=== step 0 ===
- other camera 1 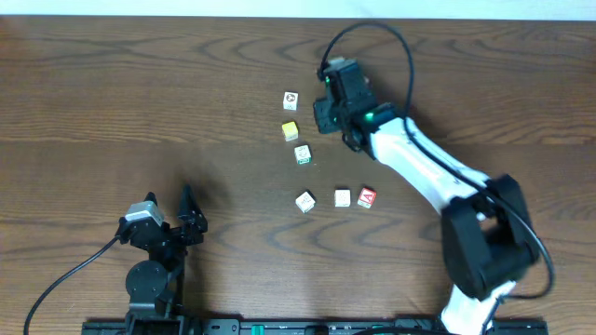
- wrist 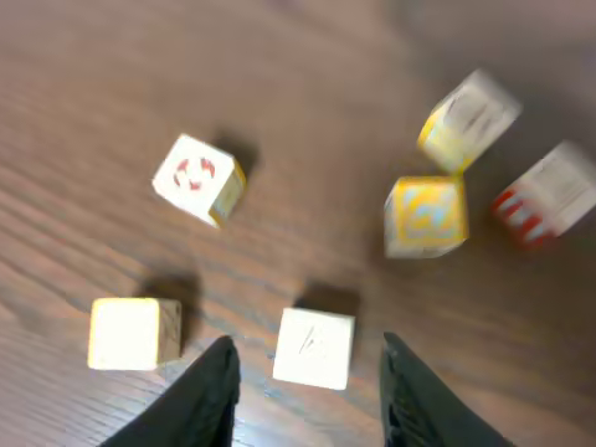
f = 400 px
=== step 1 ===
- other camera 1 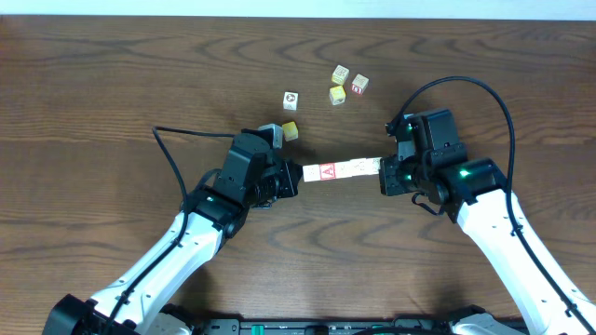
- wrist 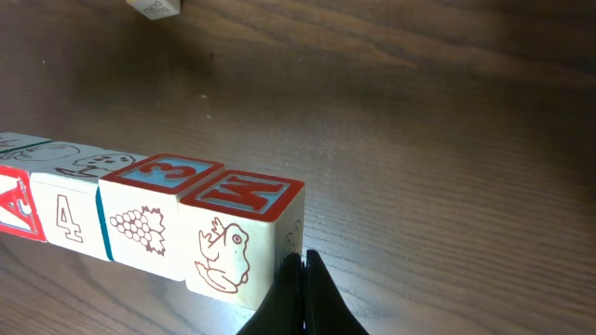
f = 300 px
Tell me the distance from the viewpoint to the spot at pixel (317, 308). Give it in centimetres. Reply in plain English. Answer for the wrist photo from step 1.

Roughly 6.2 centimeters from the viewpoint.

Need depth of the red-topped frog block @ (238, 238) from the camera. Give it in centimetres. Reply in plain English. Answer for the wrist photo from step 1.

8.0 centimeters from the camera.

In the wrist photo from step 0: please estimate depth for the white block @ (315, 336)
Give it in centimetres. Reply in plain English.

The depth is 16.7 centimeters.

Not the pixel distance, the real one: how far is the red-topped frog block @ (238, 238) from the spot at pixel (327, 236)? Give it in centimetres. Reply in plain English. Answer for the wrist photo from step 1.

That's roughly 16.0 centimeters.

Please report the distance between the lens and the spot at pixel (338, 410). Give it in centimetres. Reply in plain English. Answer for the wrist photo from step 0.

It's about 19.1 centimeters away.

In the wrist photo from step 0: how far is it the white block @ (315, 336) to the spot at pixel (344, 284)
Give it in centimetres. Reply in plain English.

It's about 4.3 centimeters.

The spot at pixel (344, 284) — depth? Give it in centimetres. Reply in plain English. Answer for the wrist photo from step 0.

Looks like 20.4 centimeters.

